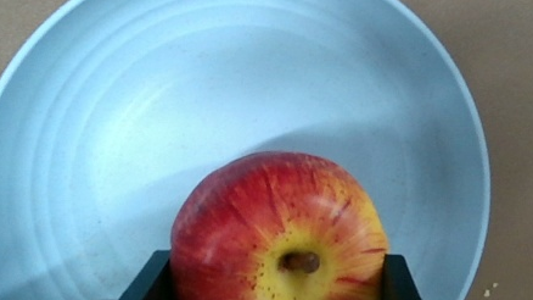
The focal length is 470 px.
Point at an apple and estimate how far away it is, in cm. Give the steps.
Pixel: (281, 242)
Endpoints: (170, 264), (382, 264)
Size in pixels = 382 − 170 = 212 px
Physical size ≈ 6.3 cm
Distance = focal length × physical size ÷ size in pixels = 470 × 6.3 ÷ 212 = 14.0 cm
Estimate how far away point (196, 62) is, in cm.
19.2
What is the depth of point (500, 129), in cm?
21.9
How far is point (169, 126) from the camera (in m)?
0.195
